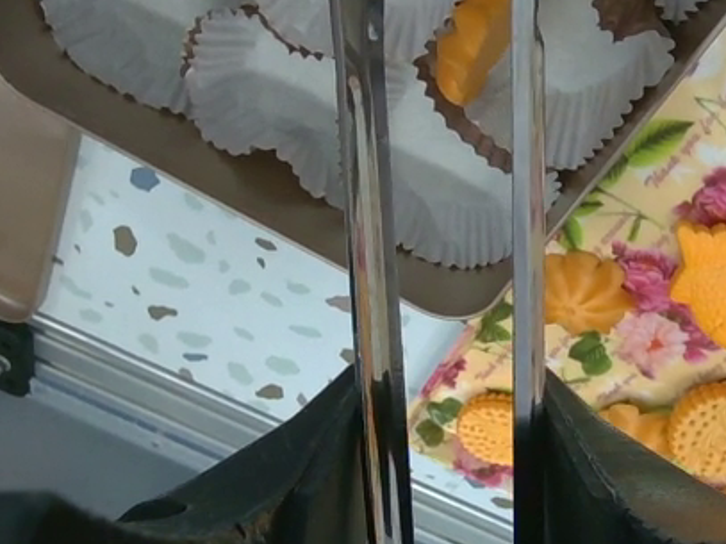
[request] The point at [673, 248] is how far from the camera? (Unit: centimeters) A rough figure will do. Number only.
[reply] 25
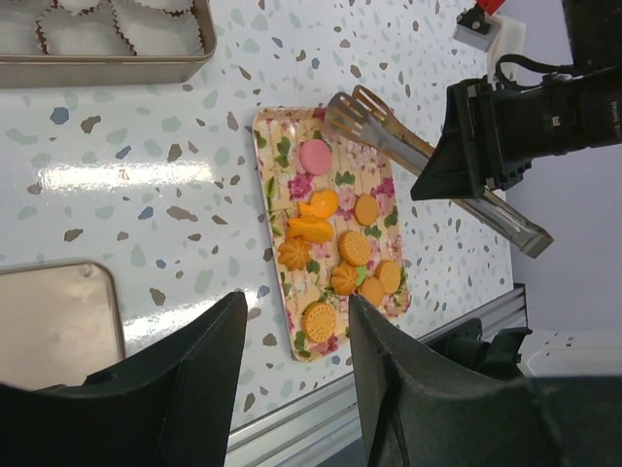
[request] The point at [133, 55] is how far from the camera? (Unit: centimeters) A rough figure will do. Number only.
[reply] 33
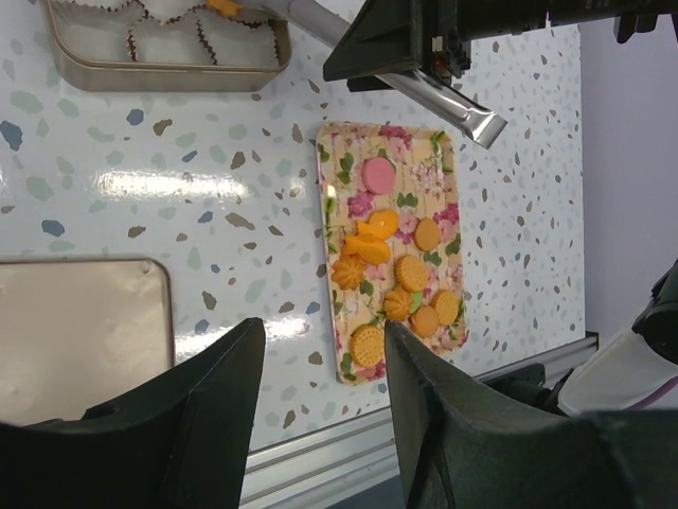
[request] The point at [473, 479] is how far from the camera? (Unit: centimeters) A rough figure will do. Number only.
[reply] 5
